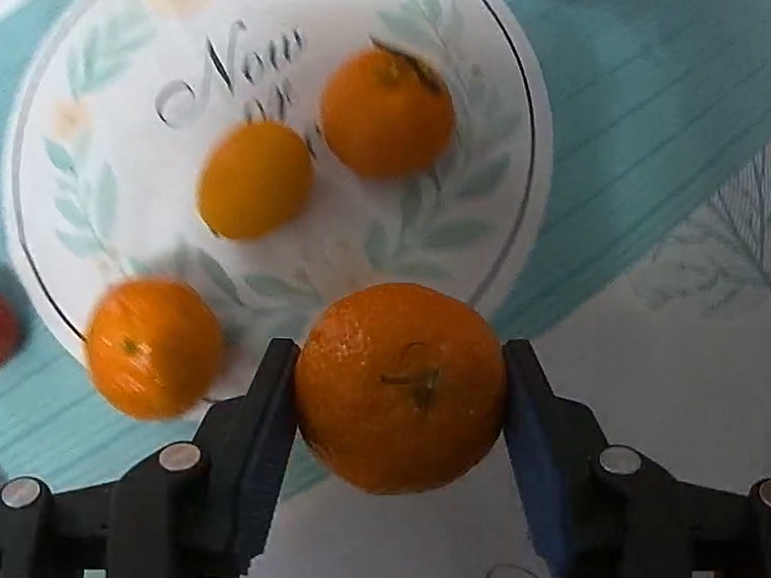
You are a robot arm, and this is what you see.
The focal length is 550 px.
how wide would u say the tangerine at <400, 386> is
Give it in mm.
I'd say 41 millimetres.
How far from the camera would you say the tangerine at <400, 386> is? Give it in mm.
About 94 millimetres from the camera.
